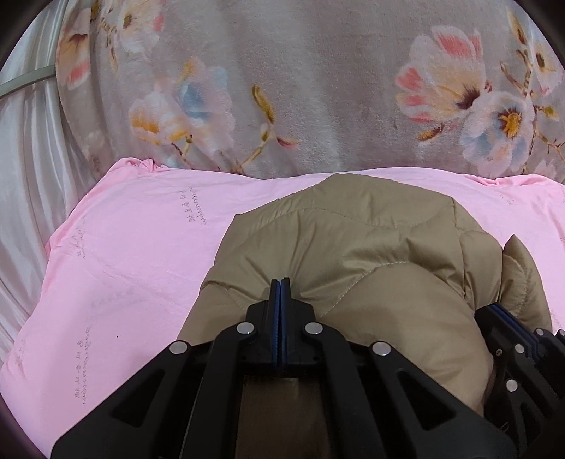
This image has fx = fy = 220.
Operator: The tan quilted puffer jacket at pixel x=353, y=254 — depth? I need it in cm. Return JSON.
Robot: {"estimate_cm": 10.8}
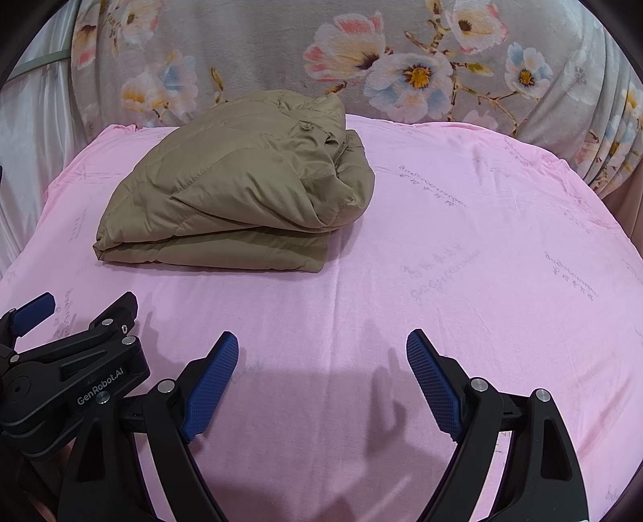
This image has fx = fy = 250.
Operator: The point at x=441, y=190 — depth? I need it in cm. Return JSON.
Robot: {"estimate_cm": 29.0}
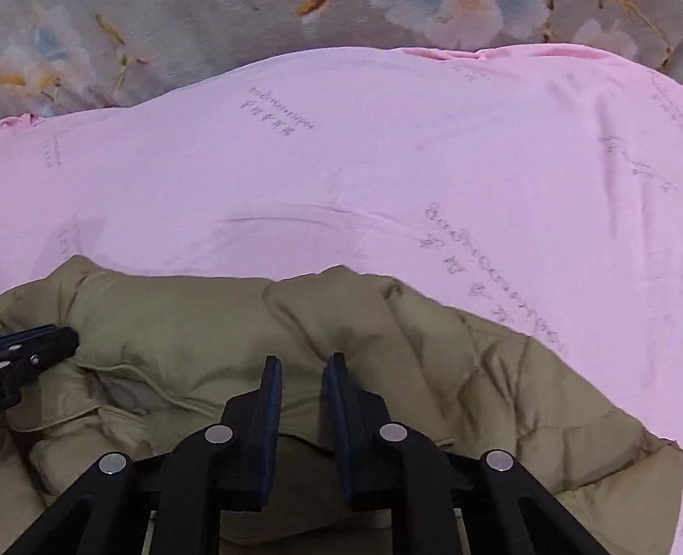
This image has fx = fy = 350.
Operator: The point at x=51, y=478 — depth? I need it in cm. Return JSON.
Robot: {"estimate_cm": 10.0}
